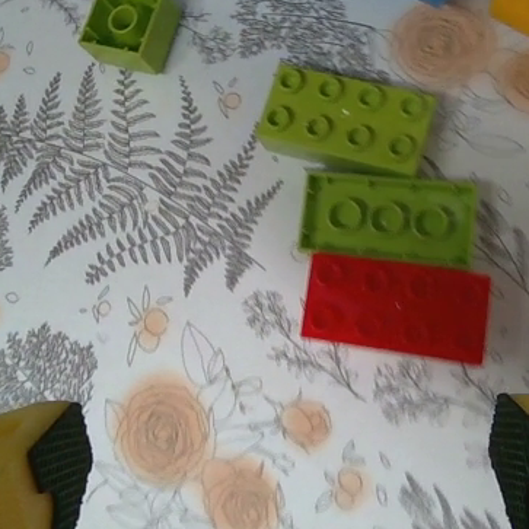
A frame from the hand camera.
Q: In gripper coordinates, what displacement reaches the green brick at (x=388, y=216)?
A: 4.0 cm to the right / 2.2 cm down / 12.4 cm forward
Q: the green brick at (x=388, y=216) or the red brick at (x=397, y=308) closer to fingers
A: red brick
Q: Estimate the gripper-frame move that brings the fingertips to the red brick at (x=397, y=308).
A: 3.9 cm to the right / 4.4 cm down / 9.5 cm forward
